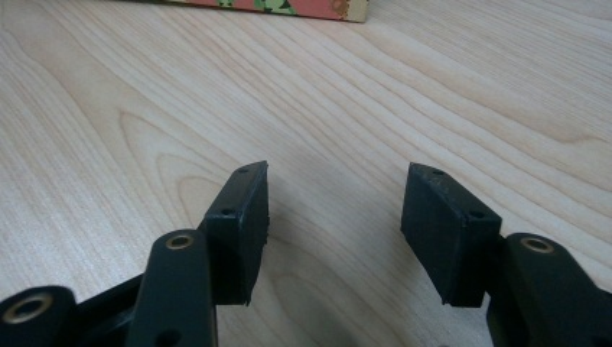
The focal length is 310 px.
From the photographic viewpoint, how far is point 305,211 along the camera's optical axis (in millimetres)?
112

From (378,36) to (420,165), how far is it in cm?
9.8

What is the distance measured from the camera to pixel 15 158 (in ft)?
0.41

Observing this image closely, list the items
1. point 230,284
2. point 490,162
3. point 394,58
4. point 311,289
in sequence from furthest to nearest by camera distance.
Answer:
point 394,58 → point 490,162 → point 311,289 → point 230,284

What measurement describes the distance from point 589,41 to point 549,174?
0.10m

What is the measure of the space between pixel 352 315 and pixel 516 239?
5.1 cm

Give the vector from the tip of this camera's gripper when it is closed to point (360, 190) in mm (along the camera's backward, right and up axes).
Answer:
(-4, 11, 0)

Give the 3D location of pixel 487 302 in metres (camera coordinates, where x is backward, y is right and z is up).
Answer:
(-0.093, 0.054, -0.039)

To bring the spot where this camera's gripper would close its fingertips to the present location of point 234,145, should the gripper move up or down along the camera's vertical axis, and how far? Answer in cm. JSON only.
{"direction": "up", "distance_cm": 1.8}

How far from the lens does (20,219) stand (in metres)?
0.11

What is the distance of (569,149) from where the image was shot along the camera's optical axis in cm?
12.6

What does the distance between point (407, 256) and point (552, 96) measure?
4.18 inches

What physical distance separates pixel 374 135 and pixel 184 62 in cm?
9.8

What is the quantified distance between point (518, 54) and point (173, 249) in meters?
0.18

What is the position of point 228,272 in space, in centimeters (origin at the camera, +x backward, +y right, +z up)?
(-7.1, -1.7, -2.2)

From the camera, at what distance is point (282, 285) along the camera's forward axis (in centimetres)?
10.0

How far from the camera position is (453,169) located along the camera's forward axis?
0.397 ft

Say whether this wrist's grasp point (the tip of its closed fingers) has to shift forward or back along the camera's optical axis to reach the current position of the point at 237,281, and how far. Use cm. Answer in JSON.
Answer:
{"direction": "back", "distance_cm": 4.1}

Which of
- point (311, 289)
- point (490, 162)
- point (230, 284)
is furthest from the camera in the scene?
point (490, 162)

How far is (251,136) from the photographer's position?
12.9cm

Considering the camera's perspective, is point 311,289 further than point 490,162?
No

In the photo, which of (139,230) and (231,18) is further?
(231,18)

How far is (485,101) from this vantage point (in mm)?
139

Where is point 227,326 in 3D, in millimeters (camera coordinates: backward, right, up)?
(-94, -24, -46)

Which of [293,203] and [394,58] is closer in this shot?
[293,203]

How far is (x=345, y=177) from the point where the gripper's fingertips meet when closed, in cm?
1.1

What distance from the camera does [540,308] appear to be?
0.05m
